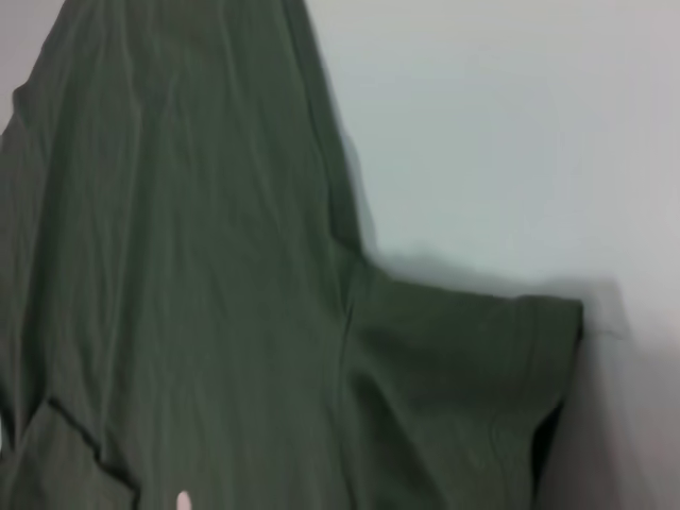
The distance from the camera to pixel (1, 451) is 57.5 cm.
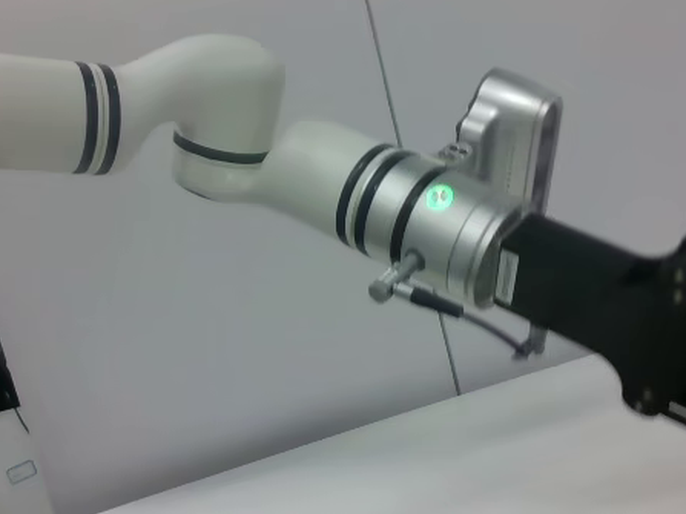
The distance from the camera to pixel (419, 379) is 92.5 cm.
